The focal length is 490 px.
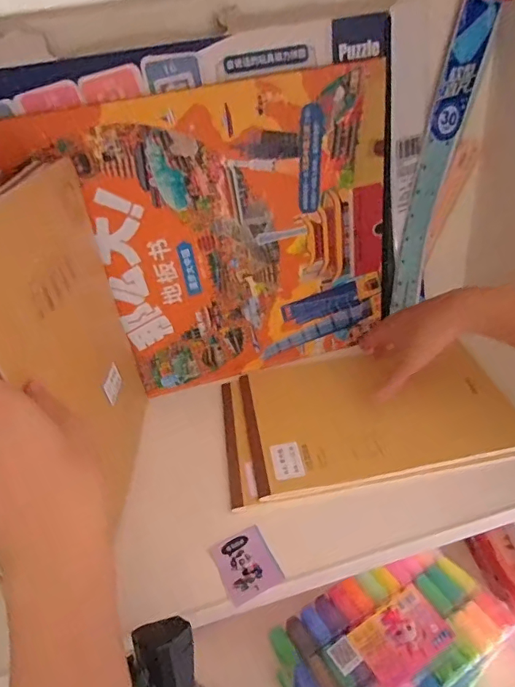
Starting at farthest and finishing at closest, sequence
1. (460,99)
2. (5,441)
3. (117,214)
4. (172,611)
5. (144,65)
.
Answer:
(460,99)
(117,214)
(144,65)
(172,611)
(5,441)

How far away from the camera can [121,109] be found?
1.355 ft

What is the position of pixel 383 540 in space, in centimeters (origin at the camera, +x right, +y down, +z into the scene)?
(11.6, 18.2, 43.0)

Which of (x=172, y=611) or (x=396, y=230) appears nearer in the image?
(x=172, y=611)

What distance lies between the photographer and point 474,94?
51.0cm

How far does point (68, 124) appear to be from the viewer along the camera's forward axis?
409 mm

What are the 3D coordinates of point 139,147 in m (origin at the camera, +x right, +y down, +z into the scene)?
(-0.098, -0.163, 0.425)

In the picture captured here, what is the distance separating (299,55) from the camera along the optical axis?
427 mm

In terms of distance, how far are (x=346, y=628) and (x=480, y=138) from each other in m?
0.61

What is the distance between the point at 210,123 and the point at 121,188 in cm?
9.4

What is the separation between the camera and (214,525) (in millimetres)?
398

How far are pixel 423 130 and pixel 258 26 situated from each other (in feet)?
0.65

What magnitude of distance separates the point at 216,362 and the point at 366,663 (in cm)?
40.5

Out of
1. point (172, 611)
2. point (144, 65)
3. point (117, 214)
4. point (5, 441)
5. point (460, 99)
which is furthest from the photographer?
point (460, 99)

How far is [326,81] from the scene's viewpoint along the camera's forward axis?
1.412 feet

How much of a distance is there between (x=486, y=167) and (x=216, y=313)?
33.7cm

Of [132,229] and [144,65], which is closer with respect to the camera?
[144,65]

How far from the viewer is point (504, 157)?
1.685ft

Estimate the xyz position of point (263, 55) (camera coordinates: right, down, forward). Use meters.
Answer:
(0.006, -0.238, 0.421)

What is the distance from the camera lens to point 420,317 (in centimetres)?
42.6

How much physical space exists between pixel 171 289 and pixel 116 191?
0.10m

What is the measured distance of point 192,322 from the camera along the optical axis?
523 mm

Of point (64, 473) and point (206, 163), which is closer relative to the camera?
point (64, 473)
